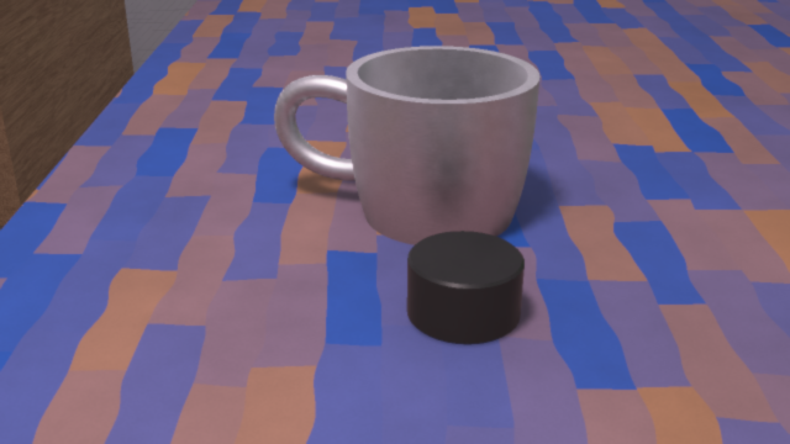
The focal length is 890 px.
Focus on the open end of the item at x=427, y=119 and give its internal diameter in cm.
Approximately 7.2 centimeters.

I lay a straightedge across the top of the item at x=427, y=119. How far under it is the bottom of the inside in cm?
Approximately 6.1 centimeters.

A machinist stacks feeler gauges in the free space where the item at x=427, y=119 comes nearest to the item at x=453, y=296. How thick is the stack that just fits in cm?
Approximately 2.6 centimeters.

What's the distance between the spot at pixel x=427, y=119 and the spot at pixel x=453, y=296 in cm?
Approximately 7.7 centimeters.

